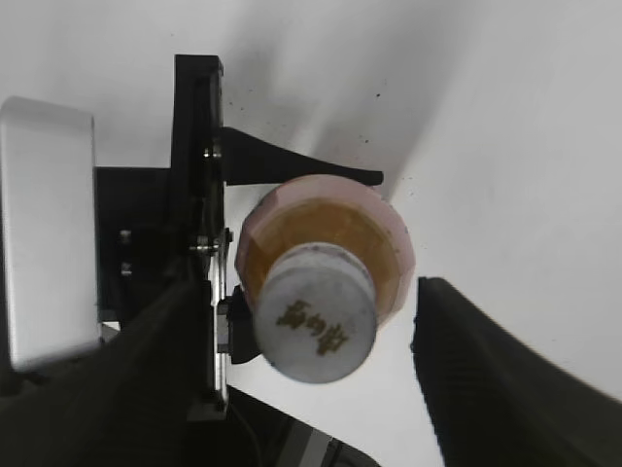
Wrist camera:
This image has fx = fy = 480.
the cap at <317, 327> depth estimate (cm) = 10.2
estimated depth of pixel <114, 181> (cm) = 17.8
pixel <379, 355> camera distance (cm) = 33.7
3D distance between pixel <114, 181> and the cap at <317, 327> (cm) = 11.2
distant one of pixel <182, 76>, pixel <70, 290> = pixel <182, 76>
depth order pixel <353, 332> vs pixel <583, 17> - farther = pixel <583, 17>
